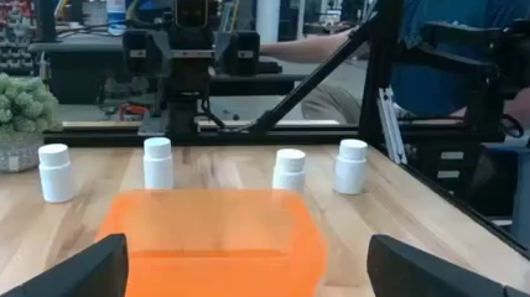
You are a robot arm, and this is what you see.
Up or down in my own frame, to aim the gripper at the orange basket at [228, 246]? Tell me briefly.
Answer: Move down.
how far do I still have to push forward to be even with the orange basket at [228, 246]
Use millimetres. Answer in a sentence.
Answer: The forward offset of the orange basket from the gripper's fingertips along the approach axis is 300 mm.
